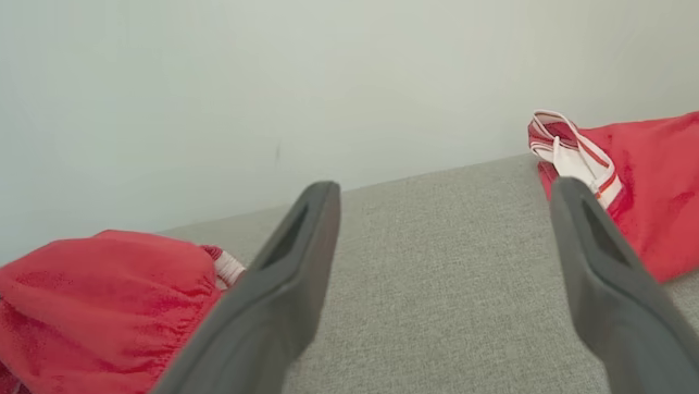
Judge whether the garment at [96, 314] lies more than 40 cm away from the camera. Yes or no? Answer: no
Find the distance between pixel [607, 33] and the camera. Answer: 53.9 cm
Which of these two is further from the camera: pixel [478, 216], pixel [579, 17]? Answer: pixel [579, 17]
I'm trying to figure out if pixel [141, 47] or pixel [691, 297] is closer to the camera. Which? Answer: pixel [691, 297]
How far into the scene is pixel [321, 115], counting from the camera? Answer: 61.1 cm
